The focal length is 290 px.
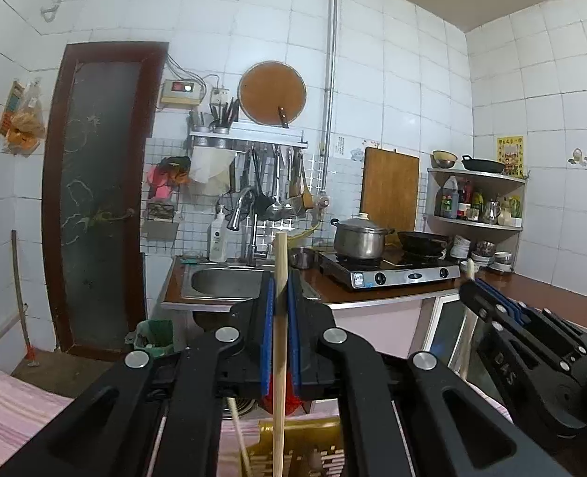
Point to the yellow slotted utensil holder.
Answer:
(304, 467)

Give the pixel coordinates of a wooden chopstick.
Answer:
(279, 360)

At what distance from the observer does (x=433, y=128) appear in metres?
1.760

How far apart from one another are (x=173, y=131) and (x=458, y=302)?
1718 millimetres

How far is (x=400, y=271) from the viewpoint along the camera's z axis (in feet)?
4.090

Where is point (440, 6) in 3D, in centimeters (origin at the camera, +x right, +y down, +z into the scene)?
(118.0, -173.5, 146.8)

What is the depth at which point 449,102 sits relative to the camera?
177.4 cm

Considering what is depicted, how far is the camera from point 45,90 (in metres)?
0.978

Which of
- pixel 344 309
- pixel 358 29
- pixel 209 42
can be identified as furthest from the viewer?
pixel 358 29

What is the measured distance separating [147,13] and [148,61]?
32.3 cm

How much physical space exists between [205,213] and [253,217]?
0.256 metres

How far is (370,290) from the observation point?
1.204m

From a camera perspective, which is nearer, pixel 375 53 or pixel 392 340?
pixel 392 340

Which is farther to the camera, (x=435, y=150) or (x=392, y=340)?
(x=435, y=150)

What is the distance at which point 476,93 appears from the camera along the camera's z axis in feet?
5.889

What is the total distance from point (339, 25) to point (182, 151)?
122.4 centimetres

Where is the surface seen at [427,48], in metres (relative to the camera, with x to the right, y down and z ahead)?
(1.026, -1.372, 1.643)

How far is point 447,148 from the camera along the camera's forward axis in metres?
1.829

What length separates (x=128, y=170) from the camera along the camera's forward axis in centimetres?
125.9
